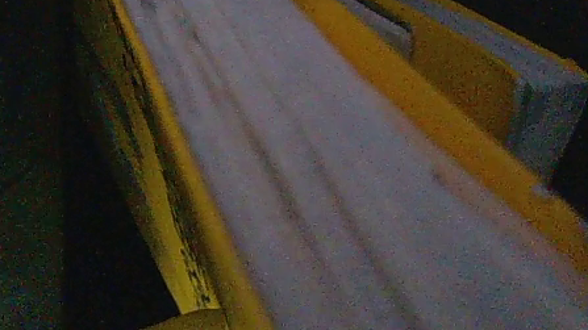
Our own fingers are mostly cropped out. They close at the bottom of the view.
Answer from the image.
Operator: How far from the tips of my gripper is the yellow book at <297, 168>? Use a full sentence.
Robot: The distance separating the yellow book at <297, 168> from the fingertips is 38 mm.
